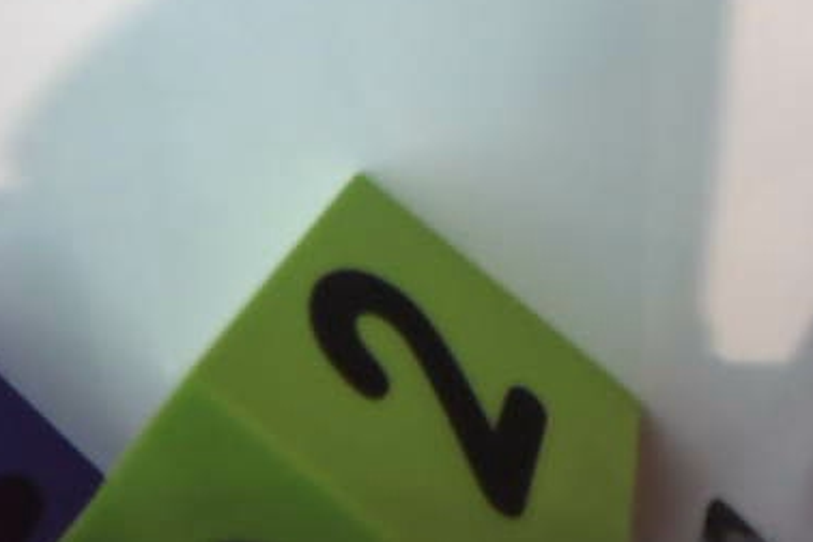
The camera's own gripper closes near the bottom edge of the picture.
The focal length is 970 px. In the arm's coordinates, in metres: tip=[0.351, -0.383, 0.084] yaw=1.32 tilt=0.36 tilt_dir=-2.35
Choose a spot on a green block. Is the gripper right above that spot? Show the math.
Green block: pixel (388, 431)
Going straight down, the gripper lands at: (322, 535)
Offset right in the picture ≈ 0.005 m
Offset up in the picture ≈ 0.009 m
Picture right, in the arm's axes = (cos(yaw), sin(yaw)) = (cos(1.32), sin(1.32)) = (0.248, 0.969)
Picture up, in the arm's axes = (-sin(yaw), cos(yaw)) = (-0.969, 0.248)
Move = offset right × picture right + offset up × picture up = 0.005 × (0.248, 0.969) + 0.009 × (-0.969, 0.248) = (-0.007, 0.007) m
New position = tip + move = (0.351, -0.383) + (-0.007, 0.007) = (0.344, -0.376) m
Length of the move = √((-0.007)² + 0.007²) = 0.010 m
Lined up (within 0.02 m)? 0.010 < 0.02, so yes
